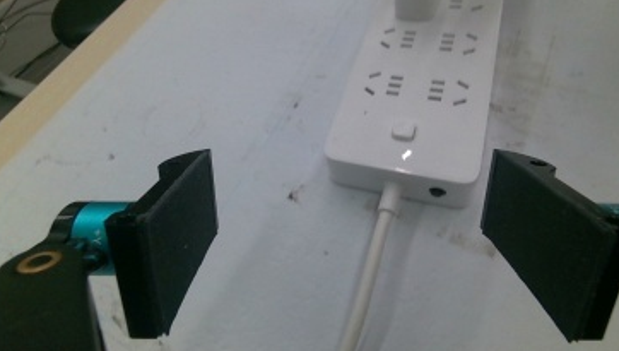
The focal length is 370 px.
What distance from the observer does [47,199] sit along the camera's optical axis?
280 mm

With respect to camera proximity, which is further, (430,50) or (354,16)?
(354,16)

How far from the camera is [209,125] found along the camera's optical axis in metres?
0.287

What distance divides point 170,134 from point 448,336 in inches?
9.25

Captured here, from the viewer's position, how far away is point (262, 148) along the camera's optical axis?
265mm

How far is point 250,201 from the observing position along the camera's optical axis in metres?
0.243

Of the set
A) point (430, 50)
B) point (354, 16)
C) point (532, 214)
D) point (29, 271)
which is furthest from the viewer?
point (354, 16)

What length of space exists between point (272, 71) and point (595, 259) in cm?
27.1

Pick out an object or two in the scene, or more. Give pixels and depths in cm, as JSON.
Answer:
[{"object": "strip", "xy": [419, 107], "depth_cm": 21.9}]

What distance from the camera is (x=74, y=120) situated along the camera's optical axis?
12.66 inches

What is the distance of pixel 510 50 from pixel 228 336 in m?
0.270

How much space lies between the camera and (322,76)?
29.1 centimetres

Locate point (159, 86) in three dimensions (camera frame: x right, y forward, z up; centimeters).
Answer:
(-13.0, 32.3, 7.7)

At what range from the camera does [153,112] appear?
30.8 cm

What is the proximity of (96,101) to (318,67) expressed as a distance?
200 mm

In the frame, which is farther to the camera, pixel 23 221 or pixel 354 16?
pixel 354 16

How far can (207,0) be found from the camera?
38.1cm

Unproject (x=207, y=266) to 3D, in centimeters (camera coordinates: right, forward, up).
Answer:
(-6.1, 22.5, -5.4)
